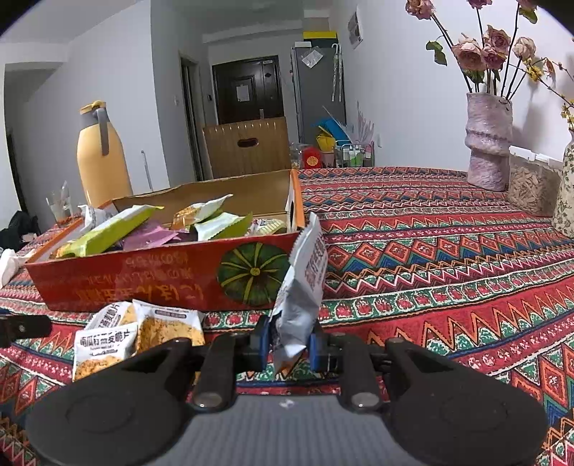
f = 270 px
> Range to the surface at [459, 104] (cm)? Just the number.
70.9
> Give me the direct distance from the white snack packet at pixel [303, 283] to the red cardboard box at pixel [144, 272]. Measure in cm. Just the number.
15.4
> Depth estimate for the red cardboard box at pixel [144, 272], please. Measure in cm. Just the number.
19.9
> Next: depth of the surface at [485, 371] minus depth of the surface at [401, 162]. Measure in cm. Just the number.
-126.3
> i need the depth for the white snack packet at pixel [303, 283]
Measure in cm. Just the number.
11.0
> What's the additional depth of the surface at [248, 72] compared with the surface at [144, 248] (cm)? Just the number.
368.2
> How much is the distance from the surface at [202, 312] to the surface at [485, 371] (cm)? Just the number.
23.2
